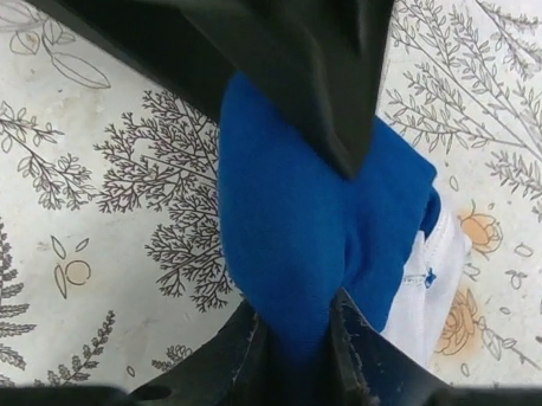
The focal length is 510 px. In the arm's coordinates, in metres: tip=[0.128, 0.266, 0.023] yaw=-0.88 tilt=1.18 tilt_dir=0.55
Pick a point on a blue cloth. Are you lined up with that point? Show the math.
Blue cloth: at (320, 230)
Where the gripper would land if lowered vertically: (299, 298)
Gap right in the image ≈ -0.005 m (measured parallel to the ground, though from here the point appears right of the landing spot)
Gap up in the image ≈ 0.010 m
Image right, in the arm's axes = (cos(yaw), sin(yaw)) = (cos(-0.88), sin(-0.88)) = (0.637, -0.771)
Image up, in the arm's axes = (-sin(yaw), cos(yaw)) = (0.771, 0.637)
Move = gap right · image right + gap up · image up = -0.005 · (0.637, -0.771) + 0.010 · (0.771, 0.637) = (0.005, 0.010) m
Goal = tip + move = (0.128, 0.266) + (0.005, 0.010) = (0.133, 0.276) m
Length of the move = √(0.005² + 0.010²) = 0.011 m
Lined up (within 0.02 m)? 0.011 < 0.02, so yes
